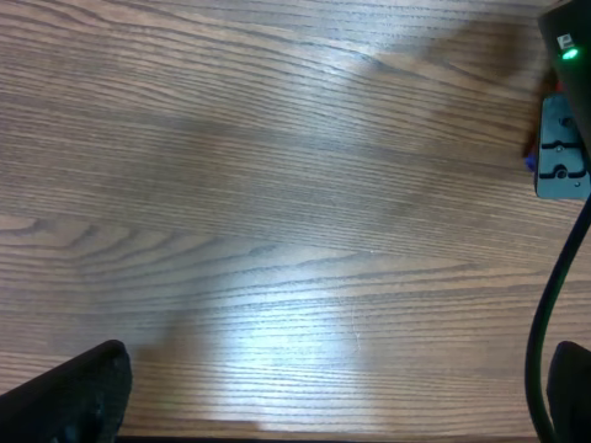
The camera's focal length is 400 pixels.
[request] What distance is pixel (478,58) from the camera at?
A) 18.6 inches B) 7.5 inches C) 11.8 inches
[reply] C
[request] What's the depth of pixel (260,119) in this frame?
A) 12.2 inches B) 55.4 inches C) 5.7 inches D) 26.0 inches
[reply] A
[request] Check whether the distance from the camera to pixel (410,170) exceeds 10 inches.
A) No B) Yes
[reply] B
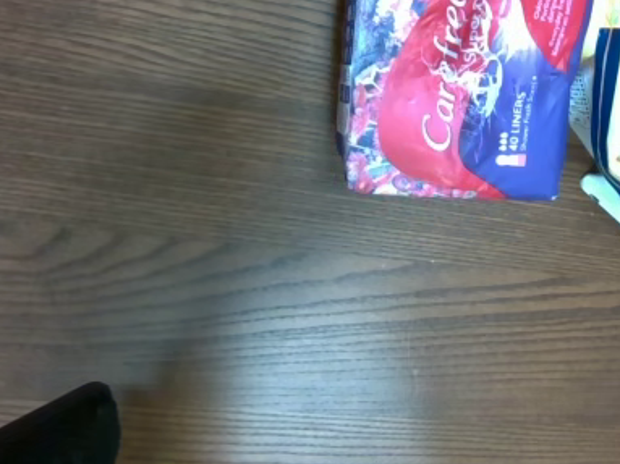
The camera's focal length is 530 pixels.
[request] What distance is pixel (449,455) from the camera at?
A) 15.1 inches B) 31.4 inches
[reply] A
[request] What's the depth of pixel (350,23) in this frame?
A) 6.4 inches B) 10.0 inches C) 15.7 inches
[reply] B
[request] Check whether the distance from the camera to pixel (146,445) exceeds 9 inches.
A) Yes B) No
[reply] A
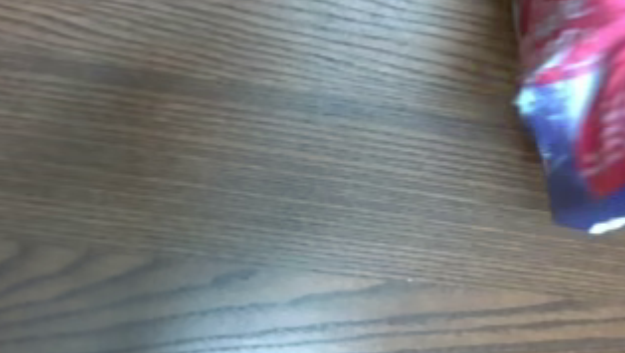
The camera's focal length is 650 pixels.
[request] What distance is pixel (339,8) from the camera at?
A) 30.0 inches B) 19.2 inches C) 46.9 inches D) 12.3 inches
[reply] D
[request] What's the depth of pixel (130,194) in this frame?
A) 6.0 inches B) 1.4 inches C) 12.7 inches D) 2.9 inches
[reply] C
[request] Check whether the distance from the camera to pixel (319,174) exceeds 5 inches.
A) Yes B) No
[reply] A
